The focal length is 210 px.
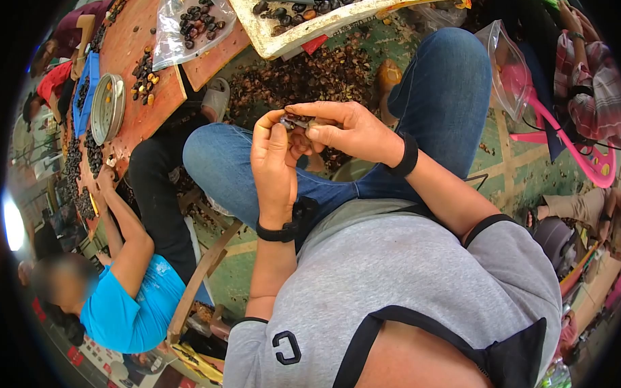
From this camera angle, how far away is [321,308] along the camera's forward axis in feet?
0.629

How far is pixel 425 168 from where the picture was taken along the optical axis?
0.242 m

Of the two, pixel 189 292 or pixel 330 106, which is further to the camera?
pixel 189 292

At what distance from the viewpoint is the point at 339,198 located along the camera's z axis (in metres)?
0.409

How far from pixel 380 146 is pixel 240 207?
27.2 cm

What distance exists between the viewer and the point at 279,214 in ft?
0.935

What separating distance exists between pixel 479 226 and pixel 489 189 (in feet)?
2.292

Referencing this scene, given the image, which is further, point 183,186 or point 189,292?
point 183,186

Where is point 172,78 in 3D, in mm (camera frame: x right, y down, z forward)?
(-323, -262, 348)

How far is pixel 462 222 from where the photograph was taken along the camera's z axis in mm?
254

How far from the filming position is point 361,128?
8.91 inches

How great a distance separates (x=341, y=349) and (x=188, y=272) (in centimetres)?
62.1

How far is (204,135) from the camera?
1.131ft

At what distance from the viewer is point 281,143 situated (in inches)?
9.86

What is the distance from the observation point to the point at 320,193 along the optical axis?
16.59 inches

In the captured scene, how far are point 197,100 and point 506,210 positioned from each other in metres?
1.486

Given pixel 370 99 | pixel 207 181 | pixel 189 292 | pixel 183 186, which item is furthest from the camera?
pixel 183 186

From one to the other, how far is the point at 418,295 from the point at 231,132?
15.66 inches

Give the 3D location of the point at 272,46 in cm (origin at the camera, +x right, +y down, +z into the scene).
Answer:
(-7.0, -25.4, 29.0)

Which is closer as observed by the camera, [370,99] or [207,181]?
[207,181]

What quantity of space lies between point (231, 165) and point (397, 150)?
277 millimetres

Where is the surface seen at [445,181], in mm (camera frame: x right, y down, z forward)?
(186, -18, 244)

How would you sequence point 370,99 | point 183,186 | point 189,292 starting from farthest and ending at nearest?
point 183,186, point 370,99, point 189,292
